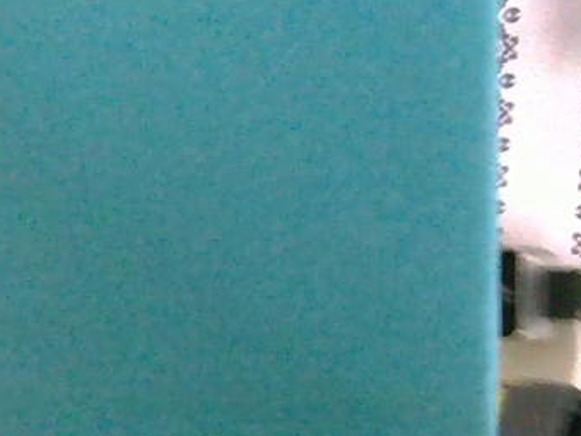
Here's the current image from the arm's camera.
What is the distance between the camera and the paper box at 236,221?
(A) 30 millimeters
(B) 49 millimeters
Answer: B
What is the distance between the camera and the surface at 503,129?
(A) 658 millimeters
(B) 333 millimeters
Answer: A
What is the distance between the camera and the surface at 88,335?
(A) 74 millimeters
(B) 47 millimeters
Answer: B
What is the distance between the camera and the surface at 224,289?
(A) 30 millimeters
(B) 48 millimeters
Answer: B
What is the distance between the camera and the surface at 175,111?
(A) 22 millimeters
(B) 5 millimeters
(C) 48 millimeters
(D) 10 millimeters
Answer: C
